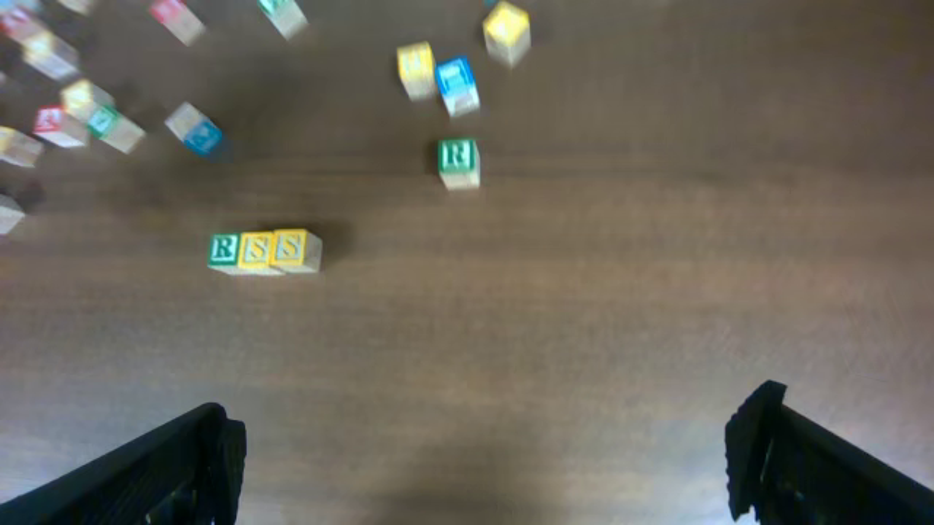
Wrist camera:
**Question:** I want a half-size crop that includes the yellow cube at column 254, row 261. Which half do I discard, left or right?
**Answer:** right

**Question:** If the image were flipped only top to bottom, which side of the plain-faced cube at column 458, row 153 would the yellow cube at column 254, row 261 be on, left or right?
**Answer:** left

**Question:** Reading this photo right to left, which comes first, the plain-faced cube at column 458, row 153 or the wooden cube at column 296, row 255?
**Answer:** the plain-faced cube

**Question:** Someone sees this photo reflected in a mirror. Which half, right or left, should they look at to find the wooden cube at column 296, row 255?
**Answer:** right

